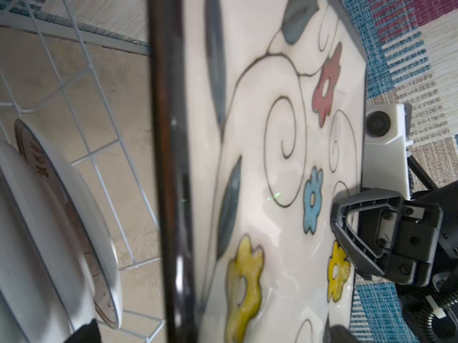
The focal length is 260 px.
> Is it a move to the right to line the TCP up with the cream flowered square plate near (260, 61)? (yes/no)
yes
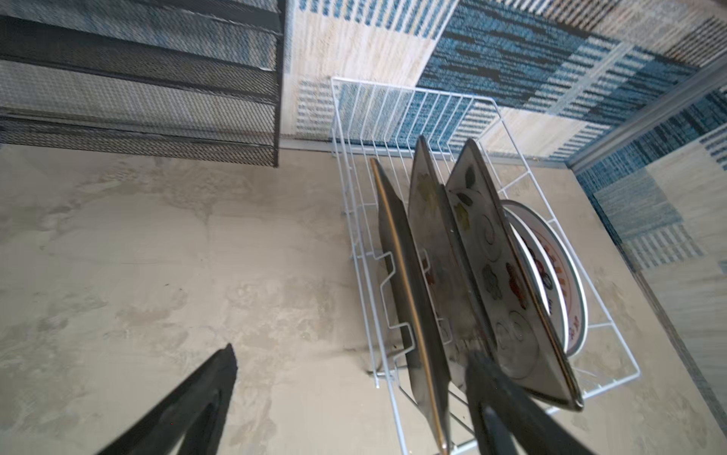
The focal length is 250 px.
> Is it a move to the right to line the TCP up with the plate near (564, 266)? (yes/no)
yes
